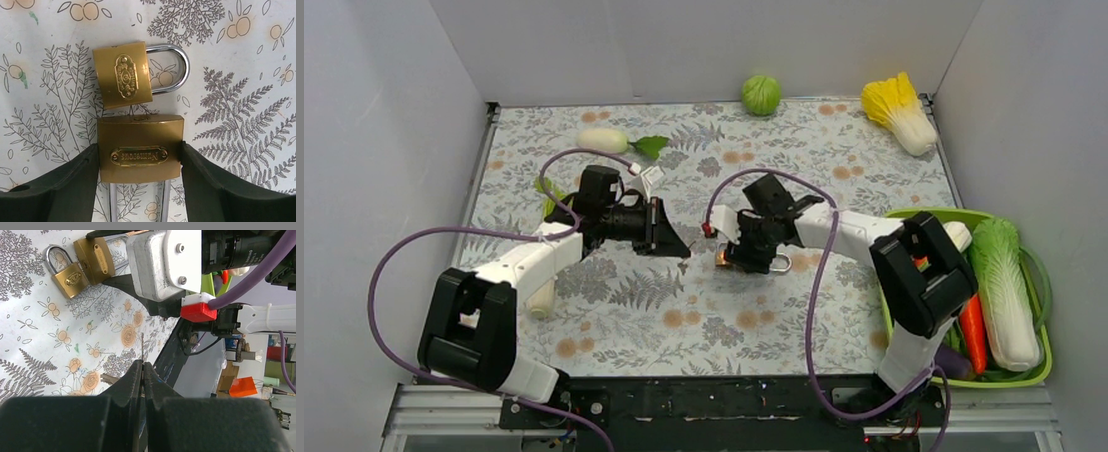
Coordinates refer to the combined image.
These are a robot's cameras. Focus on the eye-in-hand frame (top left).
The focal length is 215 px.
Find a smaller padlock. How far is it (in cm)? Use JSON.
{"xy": [122, 74], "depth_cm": 12.5}
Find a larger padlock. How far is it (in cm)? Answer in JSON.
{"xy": [139, 156], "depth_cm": 13.7}
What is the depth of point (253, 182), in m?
0.18
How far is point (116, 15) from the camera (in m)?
0.13
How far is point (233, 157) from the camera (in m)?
0.17
